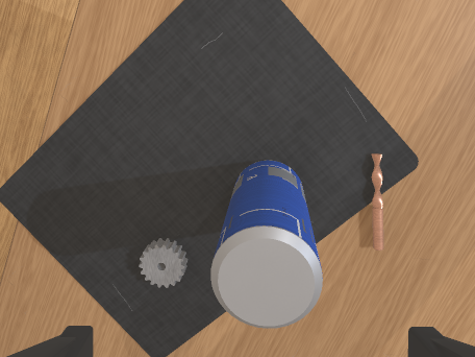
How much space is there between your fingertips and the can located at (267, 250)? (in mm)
72
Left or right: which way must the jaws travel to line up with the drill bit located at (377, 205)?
right
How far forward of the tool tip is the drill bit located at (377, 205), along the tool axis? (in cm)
19
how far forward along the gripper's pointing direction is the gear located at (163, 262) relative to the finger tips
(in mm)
212
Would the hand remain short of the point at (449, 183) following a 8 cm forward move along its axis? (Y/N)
Y
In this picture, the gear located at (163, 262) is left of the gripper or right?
left
